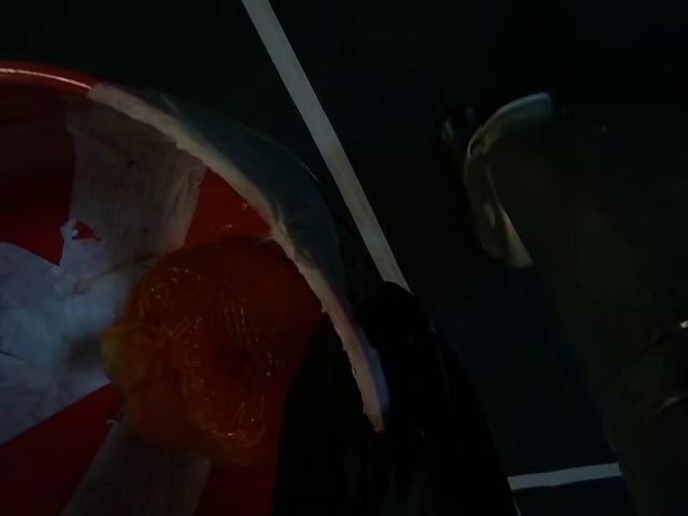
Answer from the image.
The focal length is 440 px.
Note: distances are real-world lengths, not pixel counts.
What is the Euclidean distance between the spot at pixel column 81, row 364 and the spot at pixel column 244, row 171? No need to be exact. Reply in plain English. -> Measured point to point, the spot at pixel column 81, row 364 and the spot at pixel column 244, row 171 are 13 cm apart.
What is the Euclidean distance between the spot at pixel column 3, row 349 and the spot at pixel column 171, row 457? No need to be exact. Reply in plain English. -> Measured point to point, the spot at pixel column 3, row 349 and the spot at pixel column 171, row 457 are 6 cm apart.
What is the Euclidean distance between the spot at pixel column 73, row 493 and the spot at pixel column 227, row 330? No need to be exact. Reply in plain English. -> Measured point to point, the spot at pixel column 73, row 493 and the spot at pixel column 227, row 330 are 9 cm apart.
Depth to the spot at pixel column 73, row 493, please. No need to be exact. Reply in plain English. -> As far as I can tell, the spot at pixel column 73, row 493 is 14 cm from the camera.
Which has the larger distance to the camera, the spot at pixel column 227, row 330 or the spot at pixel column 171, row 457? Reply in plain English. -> Of the spot at pixel column 227, row 330 and the spot at pixel column 171, row 457, the one farther from the camera is the spot at pixel column 171, row 457.
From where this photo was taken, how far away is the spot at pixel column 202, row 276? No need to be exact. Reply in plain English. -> The camera sees the spot at pixel column 202, row 276 at a depth of 12 cm.
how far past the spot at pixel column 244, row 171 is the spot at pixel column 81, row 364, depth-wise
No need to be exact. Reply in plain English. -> The offset in depth of the spot at pixel column 81, row 364 relative to the spot at pixel column 244, row 171 is 9 cm.
